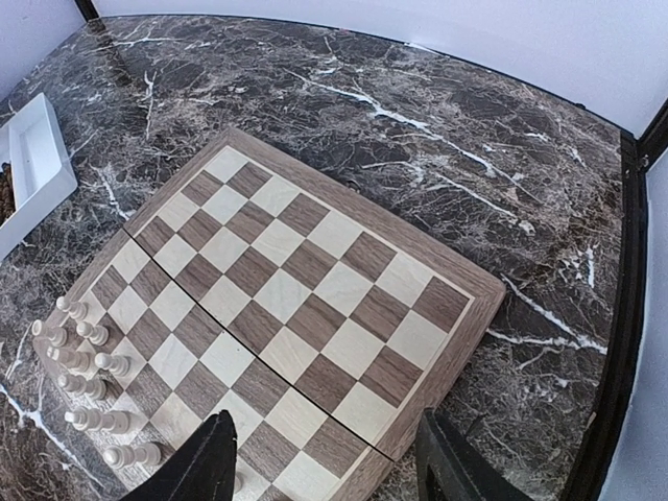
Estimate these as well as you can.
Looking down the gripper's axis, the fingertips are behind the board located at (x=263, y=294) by 15 cm.
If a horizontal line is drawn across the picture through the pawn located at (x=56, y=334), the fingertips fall below it.
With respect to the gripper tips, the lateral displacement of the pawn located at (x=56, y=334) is 22 cm left.
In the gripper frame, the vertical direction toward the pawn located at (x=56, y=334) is down.
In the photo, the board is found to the left of the gripper.
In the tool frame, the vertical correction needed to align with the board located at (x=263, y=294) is 5 cm down.
